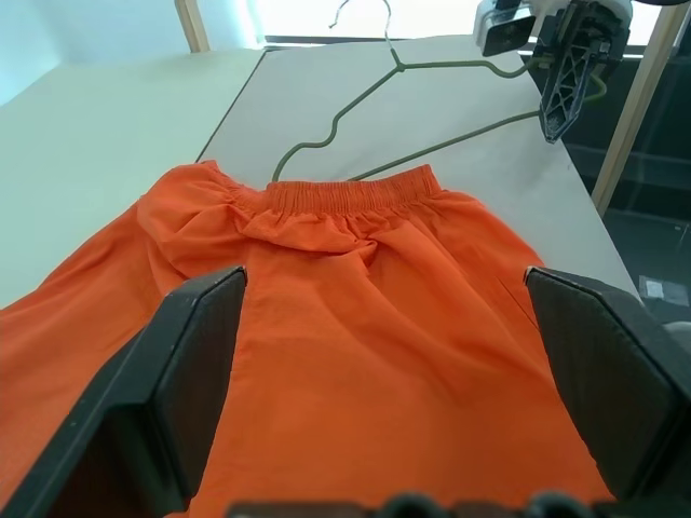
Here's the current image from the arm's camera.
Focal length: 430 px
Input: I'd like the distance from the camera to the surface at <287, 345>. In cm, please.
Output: 27.6 cm, roughly.
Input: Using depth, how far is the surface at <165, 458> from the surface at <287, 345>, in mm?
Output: Around 214 mm, point to point.
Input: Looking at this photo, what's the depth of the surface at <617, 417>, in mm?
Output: 70 mm or so.
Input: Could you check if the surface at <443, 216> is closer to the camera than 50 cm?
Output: yes
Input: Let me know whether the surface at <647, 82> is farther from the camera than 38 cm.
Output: yes
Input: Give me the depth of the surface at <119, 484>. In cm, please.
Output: Close to 6.0 cm.
